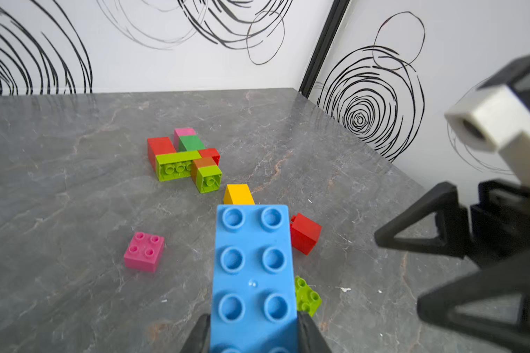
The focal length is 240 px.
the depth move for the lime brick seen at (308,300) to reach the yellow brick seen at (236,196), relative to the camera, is farther
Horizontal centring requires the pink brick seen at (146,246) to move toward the right.
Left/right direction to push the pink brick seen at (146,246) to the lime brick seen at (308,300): right.
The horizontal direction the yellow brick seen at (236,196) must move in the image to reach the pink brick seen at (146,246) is left.
